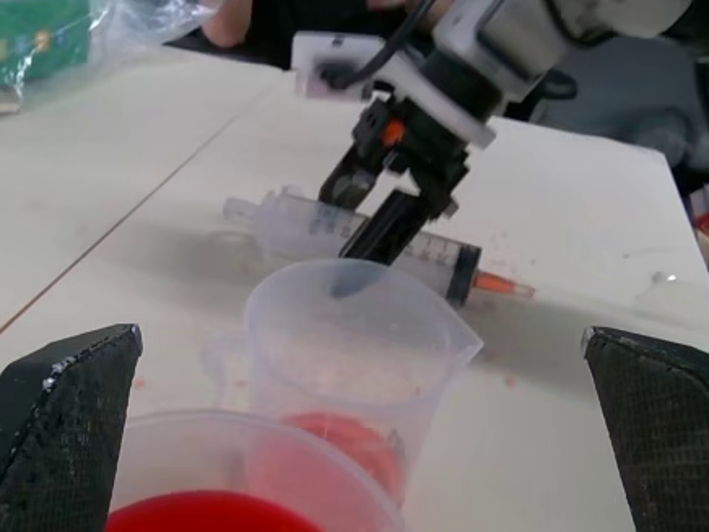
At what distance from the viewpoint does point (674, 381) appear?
3.18 inches

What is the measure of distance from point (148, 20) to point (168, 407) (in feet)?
1.610

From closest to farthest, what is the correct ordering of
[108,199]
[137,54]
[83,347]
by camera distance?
[83,347] < [108,199] < [137,54]

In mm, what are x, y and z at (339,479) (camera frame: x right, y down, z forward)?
(-4, 53, 157)

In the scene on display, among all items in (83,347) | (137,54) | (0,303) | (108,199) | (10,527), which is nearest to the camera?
(10,527)

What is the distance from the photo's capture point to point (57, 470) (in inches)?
2.62

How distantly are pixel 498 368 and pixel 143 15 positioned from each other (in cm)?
51.0

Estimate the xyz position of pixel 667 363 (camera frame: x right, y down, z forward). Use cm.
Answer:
(3.9, 1.2, 8.3)

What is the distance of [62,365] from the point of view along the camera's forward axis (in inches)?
2.82

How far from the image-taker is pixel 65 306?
1.069 ft

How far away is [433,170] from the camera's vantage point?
0.335 metres

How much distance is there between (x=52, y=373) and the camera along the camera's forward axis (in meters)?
0.069

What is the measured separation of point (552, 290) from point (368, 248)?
144mm

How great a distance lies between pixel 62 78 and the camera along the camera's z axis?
1.831 ft

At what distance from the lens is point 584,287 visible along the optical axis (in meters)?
0.431

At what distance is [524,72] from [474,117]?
0.106 ft

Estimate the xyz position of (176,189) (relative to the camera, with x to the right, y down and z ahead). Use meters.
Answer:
(-0.125, -0.053, 0.445)

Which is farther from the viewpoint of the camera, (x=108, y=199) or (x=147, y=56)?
(x=147, y=56)

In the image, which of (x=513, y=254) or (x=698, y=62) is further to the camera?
(x=513, y=254)

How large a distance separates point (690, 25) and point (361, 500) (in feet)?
0.869

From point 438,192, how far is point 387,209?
2.7 centimetres

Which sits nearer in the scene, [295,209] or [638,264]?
[295,209]

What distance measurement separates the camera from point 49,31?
1.764ft
